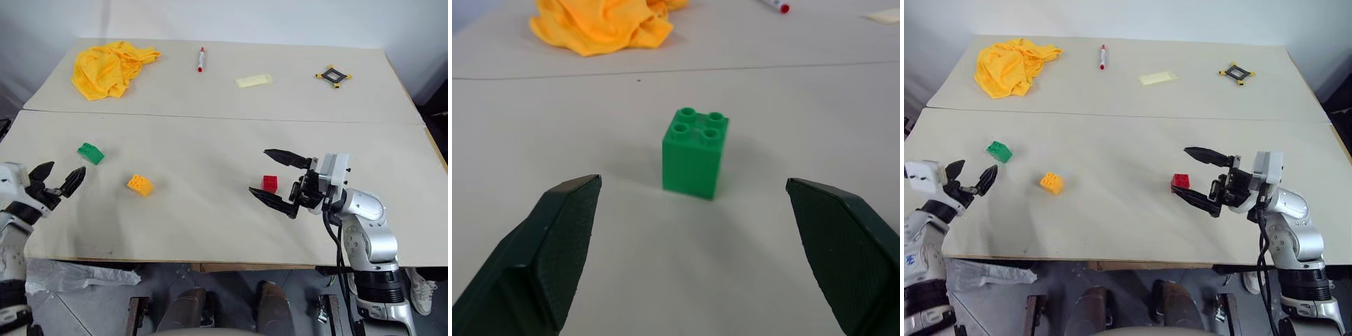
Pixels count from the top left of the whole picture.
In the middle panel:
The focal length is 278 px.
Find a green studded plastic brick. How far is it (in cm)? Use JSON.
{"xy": [693, 152], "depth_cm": 14.9}
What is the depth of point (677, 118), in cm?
16.4
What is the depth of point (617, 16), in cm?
34.6
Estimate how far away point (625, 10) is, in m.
0.343
